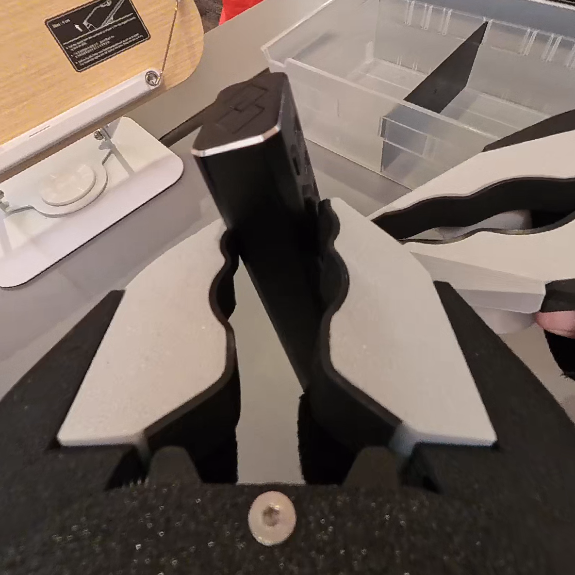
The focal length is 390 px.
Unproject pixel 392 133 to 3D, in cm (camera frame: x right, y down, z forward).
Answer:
(9.5, -14.2, 34.1)

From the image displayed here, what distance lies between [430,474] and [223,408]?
36 millimetres

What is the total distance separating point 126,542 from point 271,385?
262 mm

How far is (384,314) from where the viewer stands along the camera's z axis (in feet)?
0.285

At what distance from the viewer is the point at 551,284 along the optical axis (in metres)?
0.117

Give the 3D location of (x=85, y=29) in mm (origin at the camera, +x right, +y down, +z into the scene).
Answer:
(-159, -204, 283)

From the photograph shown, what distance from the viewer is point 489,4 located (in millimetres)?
385

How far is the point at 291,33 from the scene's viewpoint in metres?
0.377

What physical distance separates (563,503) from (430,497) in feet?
0.065

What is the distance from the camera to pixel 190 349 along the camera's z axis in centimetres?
7.8

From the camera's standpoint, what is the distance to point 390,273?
0.098 m

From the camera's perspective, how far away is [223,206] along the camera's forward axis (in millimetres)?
105

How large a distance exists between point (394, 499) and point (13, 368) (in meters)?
0.373

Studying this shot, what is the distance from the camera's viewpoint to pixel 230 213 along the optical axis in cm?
10.7

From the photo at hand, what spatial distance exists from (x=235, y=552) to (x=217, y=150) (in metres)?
0.079

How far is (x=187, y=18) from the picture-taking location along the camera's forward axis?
320 mm

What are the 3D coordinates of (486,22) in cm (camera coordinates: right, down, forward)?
(21.4, -28.8, 39.6)
